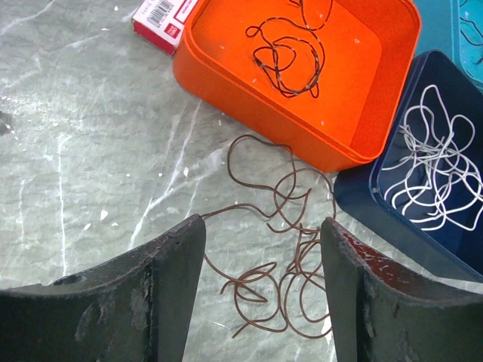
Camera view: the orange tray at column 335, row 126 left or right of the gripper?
Right!
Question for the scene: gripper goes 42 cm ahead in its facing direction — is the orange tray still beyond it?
nope
